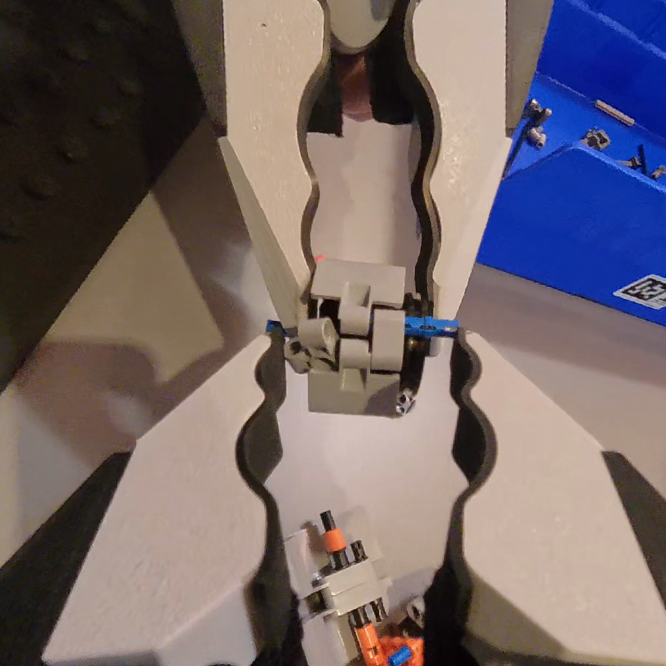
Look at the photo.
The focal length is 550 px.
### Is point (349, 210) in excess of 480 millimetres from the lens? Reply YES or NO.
NO

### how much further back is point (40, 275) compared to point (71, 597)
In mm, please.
145

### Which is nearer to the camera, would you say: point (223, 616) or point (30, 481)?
point (223, 616)

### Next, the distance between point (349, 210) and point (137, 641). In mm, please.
261

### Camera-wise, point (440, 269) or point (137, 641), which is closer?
point (137, 641)

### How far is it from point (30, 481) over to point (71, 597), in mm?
150

